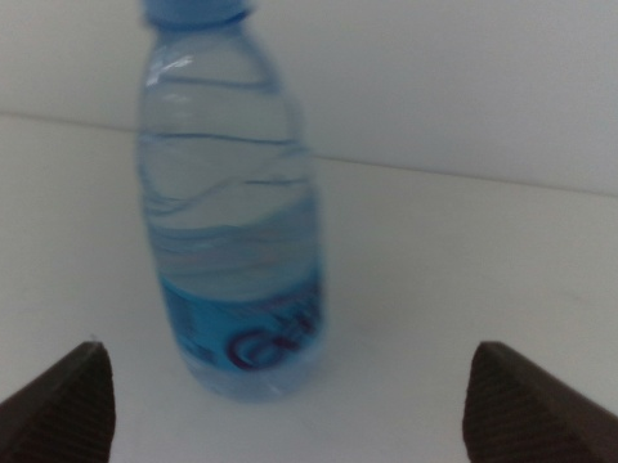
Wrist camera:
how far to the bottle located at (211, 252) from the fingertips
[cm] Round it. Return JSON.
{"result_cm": 8}
